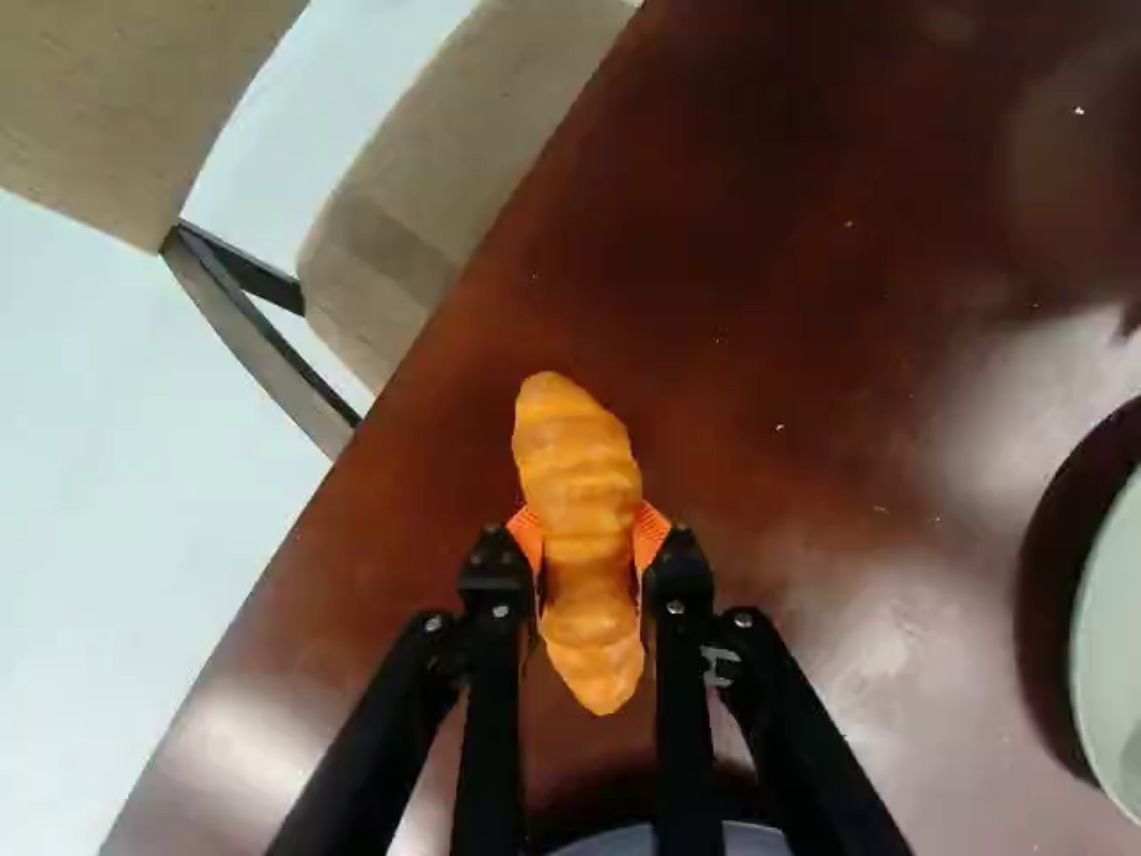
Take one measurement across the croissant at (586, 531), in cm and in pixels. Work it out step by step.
Real span ≈ 13.1 cm
Endpoints: (564, 377), (613, 710)
Apparent span = √((613 − 564)² + (710 − 377)²) = 337 px
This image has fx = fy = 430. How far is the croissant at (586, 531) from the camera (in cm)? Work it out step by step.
Depth = focal length × real span ÷ apparent span = 430 × 13.1 ÷ 337 = 16.7 cm
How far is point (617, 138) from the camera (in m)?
0.19
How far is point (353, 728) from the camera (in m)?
0.10
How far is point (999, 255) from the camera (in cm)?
19.4
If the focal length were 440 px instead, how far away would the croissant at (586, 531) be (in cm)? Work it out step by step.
Depth = focal length × real span ÷ apparent span = 440 × 13.1 ÷ 337 = 17.1 cm
